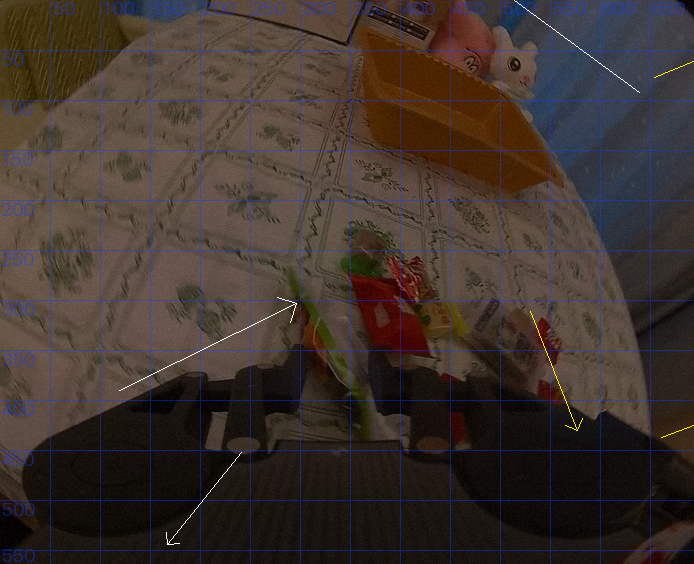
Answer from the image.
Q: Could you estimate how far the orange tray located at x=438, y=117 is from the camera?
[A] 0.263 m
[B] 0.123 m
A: A
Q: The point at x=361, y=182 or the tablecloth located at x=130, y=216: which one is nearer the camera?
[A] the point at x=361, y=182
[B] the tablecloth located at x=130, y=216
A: B
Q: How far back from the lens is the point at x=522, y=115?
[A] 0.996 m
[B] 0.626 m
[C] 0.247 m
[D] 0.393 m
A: D
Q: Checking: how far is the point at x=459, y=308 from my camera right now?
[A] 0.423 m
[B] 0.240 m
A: B
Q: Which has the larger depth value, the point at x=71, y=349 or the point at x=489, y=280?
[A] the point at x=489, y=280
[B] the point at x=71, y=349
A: A
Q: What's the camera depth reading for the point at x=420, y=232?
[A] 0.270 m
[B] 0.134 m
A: A
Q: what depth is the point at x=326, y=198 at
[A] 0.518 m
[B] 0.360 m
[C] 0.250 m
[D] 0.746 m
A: C
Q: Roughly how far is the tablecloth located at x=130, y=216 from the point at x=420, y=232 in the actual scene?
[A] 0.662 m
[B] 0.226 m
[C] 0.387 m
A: B
